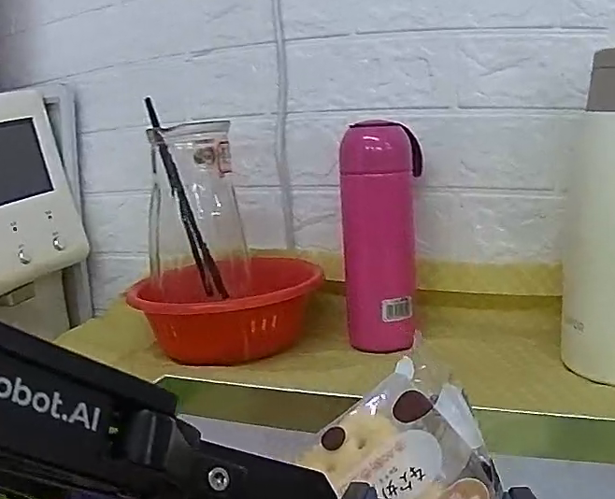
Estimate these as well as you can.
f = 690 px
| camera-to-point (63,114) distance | 83 cm |
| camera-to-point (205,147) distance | 61 cm |
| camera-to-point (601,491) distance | 29 cm |
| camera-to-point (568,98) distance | 58 cm |
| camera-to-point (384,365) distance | 57 cm |
